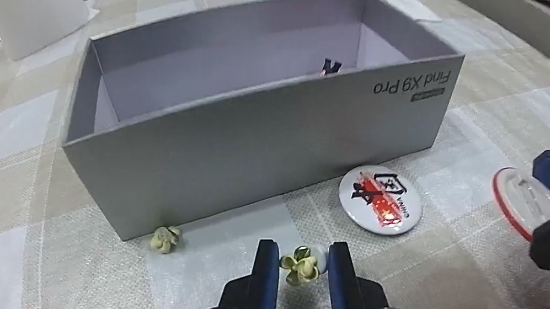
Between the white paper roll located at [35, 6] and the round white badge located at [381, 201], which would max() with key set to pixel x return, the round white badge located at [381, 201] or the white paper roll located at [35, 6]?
the round white badge
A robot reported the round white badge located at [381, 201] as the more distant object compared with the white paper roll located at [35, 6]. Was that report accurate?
no
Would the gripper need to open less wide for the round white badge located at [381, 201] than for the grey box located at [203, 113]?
yes
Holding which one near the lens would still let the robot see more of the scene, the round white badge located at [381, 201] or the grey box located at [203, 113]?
the round white badge
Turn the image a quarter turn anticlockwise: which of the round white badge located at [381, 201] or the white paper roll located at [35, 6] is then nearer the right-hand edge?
the round white badge
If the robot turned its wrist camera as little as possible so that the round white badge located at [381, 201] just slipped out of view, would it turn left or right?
left
